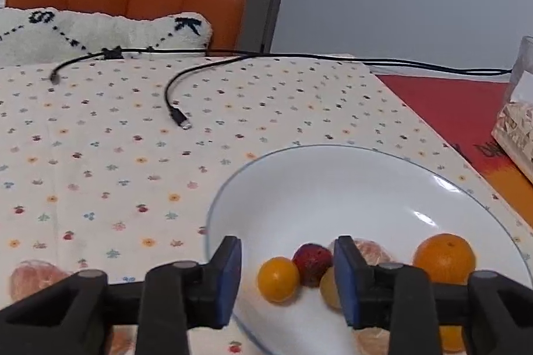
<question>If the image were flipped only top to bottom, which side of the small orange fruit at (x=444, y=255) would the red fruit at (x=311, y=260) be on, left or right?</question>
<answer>left</answer>
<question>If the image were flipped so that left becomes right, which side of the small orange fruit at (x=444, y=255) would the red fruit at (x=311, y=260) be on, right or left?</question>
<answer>right</answer>
